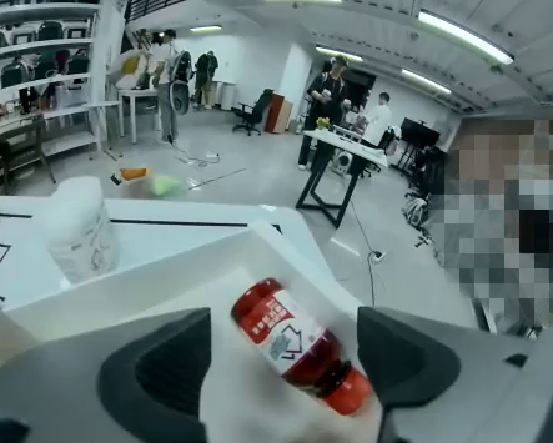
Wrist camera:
Q: In this image, which is closer: the small bottle near <297, 345> or pixel <346, 215>?
A: The small bottle near <297, 345> sits closer.
Q: Pixel <292, 190> — depth?
A: Approximately 2.21 m.
Q: How far away from the viewer does pixel <245, 194> sit?
A: Looks like 1.88 m.
